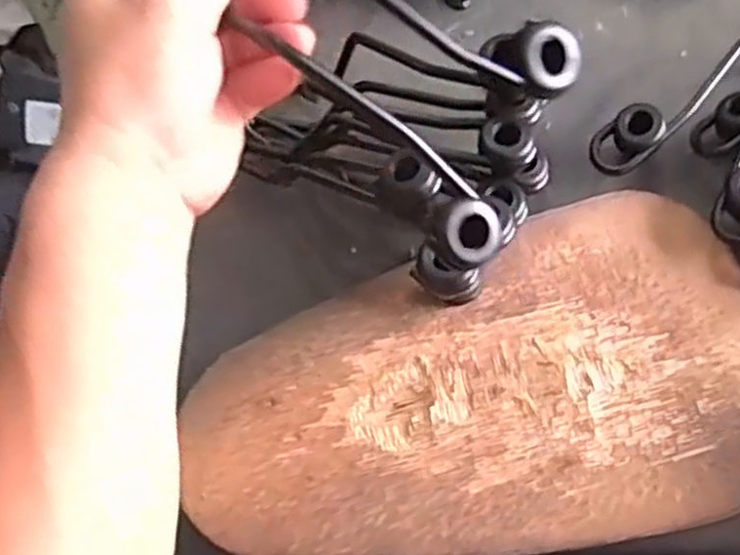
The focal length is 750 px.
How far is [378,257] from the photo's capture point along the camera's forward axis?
49.8cm

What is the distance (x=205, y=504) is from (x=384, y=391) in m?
0.12

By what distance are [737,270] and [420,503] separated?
0.24m

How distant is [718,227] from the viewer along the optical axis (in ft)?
1.44

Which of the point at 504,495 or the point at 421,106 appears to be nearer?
the point at 504,495

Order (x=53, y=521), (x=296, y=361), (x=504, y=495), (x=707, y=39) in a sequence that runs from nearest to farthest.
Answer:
(x=53, y=521) < (x=504, y=495) < (x=296, y=361) < (x=707, y=39)

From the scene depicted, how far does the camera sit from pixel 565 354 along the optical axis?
437 mm

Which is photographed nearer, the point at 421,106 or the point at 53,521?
the point at 53,521

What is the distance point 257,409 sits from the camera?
454mm

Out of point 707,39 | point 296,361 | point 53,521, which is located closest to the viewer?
point 53,521

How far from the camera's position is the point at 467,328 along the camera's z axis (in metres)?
0.46

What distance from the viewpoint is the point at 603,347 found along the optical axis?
43.4 cm

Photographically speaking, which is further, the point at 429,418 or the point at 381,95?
the point at 381,95

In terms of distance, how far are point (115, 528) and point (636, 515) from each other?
264mm

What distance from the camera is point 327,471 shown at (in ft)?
1.41

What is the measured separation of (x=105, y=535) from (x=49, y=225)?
112mm

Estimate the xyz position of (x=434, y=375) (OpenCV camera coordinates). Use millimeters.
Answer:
(40, 60, 444)

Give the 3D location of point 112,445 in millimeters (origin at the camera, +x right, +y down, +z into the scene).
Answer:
(-94, 65, 292)

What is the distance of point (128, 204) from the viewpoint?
0.991 feet

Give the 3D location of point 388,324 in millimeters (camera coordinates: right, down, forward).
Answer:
(13, 31, 463)

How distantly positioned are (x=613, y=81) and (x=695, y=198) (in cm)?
11.0

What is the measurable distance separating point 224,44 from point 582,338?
0.24 m

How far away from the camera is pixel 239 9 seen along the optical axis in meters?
0.35
